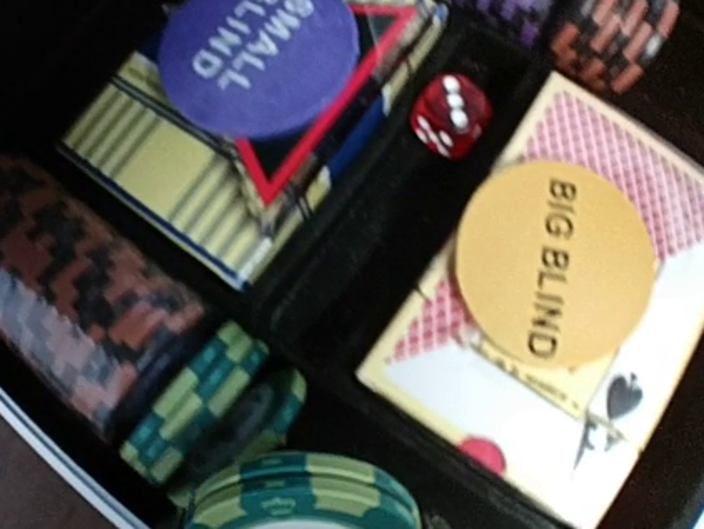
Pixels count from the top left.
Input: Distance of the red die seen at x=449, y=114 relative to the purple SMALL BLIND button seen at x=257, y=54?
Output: 5.0 cm.
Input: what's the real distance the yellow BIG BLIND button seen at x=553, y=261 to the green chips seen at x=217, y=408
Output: 7.6 cm.
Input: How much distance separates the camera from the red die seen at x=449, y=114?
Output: 13.6 cm.
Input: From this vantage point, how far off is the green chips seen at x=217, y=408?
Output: 10.1 cm.
